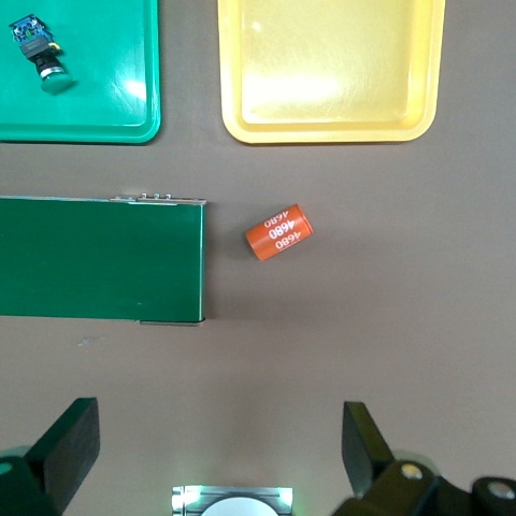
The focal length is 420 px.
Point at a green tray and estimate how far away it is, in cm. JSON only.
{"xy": [106, 40], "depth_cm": 51.2}
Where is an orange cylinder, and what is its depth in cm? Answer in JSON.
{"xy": [288, 226], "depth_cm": 53.6}
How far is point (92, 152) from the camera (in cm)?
54.5
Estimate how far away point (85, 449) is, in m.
0.139
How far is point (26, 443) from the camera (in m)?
0.655
